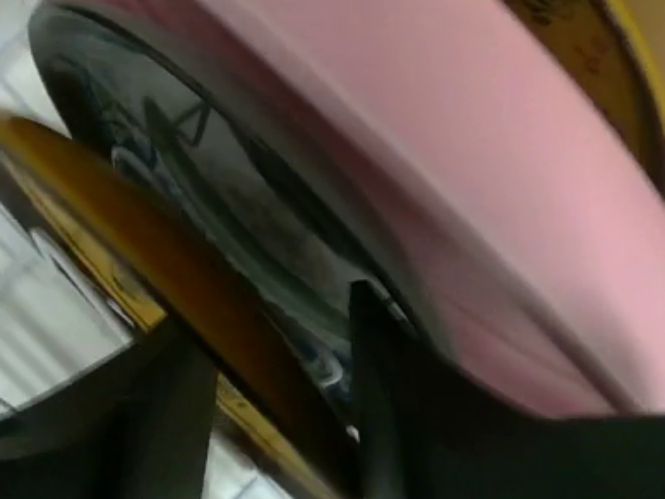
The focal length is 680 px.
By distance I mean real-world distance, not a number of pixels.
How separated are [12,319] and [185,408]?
18.4cm

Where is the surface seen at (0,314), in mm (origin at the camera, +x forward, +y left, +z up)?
(249, 124, -24)

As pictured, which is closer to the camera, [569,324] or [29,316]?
[569,324]

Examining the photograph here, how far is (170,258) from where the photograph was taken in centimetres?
10.3

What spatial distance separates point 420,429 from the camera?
7.2cm

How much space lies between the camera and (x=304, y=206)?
4.31 inches

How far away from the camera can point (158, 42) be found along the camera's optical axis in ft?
0.356

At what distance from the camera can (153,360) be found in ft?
0.321

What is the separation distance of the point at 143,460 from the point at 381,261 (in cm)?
4.9

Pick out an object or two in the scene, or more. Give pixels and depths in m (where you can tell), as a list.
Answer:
- dark teal plate (194, 163)
- pink plate (443, 86): 0.060 m

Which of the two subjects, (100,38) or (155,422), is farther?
(100,38)

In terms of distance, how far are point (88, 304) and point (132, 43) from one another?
16.0cm

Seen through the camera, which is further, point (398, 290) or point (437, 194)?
point (398, 290)

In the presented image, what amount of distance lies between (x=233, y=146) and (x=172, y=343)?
3.3cm

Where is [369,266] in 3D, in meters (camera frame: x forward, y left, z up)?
(0.111, -0.006, -0.003)

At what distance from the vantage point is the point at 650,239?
0.069m

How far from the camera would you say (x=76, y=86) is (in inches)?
5.69

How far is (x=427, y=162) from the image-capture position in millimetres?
60
